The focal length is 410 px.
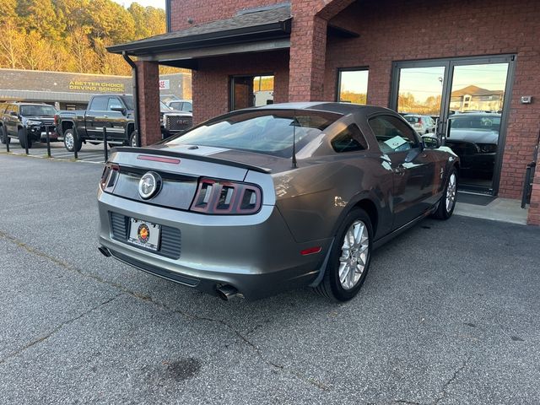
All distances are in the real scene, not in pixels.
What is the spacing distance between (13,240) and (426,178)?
4.81m

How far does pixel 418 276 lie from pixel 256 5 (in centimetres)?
919

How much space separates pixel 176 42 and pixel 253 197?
314 inches

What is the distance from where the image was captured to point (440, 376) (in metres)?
2.39

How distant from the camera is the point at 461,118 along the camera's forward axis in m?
8.24

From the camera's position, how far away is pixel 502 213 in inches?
254

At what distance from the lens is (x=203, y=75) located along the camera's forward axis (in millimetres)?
12547

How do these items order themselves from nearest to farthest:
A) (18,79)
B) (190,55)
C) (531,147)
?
(531,147)
(190,55)
(18,79)

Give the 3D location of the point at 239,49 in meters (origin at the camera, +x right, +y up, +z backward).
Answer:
(-0.65, 3.25, -8.77)

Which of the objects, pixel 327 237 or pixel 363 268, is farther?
pixel 363 268

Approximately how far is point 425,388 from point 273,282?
1039 millimetres

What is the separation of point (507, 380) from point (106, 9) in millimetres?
76595

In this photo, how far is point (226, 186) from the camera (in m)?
2.55

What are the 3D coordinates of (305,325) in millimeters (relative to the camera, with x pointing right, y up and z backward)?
(251, -879, -2963)

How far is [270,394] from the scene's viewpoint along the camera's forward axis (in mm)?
2225

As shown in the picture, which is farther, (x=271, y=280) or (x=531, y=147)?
(x=531, y=147)

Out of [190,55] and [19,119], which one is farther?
[19,119]

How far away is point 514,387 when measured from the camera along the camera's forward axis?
2.29 m

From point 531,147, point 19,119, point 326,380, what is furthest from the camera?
point 19,119

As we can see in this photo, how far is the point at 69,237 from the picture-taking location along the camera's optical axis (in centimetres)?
495

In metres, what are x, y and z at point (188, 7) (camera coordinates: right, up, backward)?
(-2.41, 5.79, -12.26)

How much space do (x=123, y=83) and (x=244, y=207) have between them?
44809 mm

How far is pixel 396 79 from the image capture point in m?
8.82
